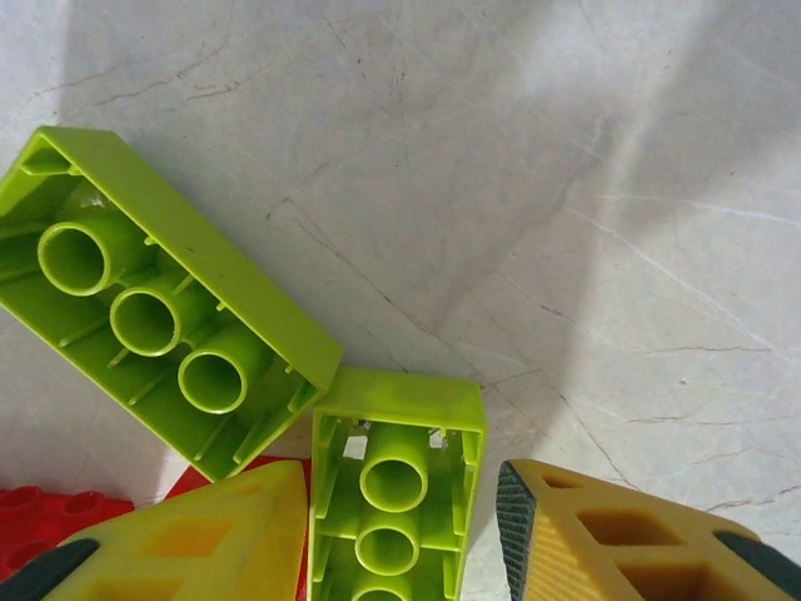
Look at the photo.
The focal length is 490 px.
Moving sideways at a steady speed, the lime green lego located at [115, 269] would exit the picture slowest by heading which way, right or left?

Right

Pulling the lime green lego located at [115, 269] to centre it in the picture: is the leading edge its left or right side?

Right

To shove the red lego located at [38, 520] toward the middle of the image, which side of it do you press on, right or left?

Left

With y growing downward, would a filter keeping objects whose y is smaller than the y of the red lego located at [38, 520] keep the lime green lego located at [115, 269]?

Yes

